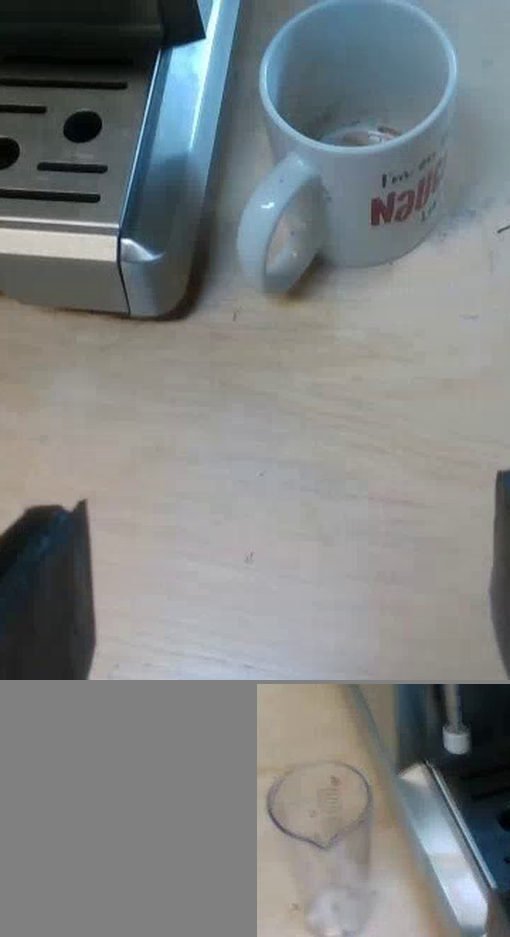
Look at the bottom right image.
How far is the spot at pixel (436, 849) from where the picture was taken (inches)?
17.3 in

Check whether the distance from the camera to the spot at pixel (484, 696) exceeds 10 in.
yes

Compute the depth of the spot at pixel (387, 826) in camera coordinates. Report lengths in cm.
51.3 cm

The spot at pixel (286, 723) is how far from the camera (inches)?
22.6 in

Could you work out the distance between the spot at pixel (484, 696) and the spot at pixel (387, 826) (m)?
0.114 m

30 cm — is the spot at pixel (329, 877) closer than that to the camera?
no

